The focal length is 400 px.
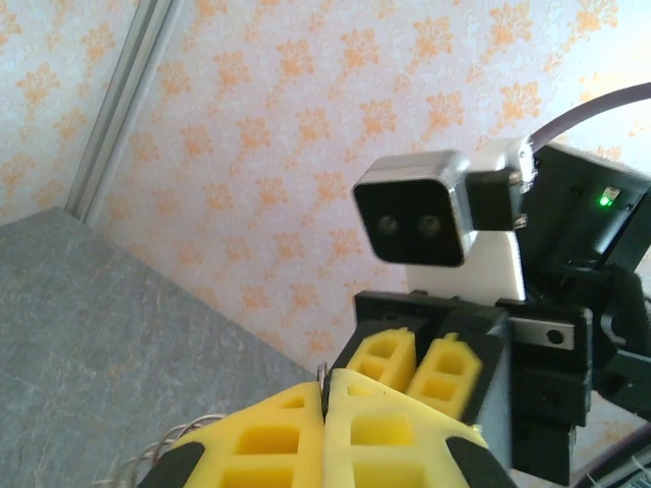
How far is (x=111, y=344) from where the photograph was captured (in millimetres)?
520

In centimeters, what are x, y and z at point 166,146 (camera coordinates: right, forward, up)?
(-24.8, 64.1, 15.8)

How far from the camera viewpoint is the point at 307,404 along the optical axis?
0.077 metres

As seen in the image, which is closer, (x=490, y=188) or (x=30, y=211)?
(x=490, y=188)

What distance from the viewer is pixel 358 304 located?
0.195 metres

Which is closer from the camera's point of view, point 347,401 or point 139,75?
point 347,401

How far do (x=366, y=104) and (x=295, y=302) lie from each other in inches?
13.71

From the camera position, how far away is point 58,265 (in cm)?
56.8

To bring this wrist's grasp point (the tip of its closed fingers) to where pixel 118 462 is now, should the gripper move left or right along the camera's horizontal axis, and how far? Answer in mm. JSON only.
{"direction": "left", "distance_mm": 214}

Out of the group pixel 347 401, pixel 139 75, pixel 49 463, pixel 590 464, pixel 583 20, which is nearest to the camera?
pixel 347 401

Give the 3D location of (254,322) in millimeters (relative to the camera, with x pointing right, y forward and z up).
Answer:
(-121, 735, -143)

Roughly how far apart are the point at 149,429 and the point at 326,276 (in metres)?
0.339

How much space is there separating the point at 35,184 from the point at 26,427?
1.144 ft

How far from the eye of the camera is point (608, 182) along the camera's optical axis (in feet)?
0.612

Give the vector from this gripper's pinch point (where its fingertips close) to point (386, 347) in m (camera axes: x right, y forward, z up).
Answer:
(0.024, 0.063, -0.005)

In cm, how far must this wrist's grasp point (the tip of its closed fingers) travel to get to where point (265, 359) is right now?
59.4

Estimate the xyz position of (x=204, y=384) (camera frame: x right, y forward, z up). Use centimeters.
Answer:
(-16.0, 55.3, -19.4)

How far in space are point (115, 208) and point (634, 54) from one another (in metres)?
0.792

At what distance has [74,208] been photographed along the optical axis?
2.225 feet

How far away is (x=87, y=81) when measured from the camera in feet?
1.787

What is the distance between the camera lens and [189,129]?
24.51 inches

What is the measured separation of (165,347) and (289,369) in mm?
210

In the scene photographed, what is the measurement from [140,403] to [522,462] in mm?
451

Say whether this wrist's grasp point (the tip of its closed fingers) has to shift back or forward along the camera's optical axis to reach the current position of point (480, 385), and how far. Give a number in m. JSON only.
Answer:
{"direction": "forward", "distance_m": 0.032}

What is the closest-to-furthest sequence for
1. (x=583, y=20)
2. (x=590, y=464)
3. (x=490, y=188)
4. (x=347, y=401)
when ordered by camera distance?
1. (x=347, y=401)
2. (x=490, y=188)
3. (x=583, y=20)
4. (x=590, y=464)

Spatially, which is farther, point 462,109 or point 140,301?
point 140,301

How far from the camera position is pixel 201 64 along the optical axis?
58.2 centimetres
